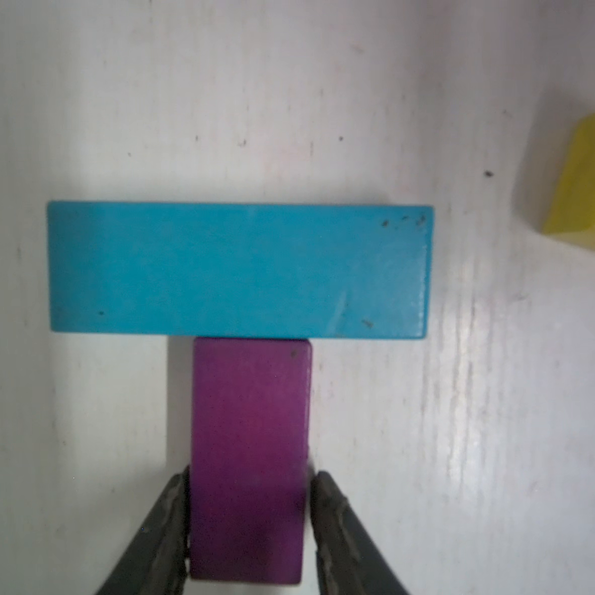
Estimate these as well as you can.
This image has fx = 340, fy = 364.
(1) Sideways and up-down adjustment to point the claw at the purple block at 248,419? Use a full sentence.
Solution: The move is 0.001 m to the left and 0.025 m up.
(2) Distance from the end of the fingers to the teal block at 239,269, please. Tell me briefly.
Solution: It measures 0.059 m.
(3) What's the depth to the purple block at 248,419? Tell me briefly.
Solution: Maybe 0.083 m.
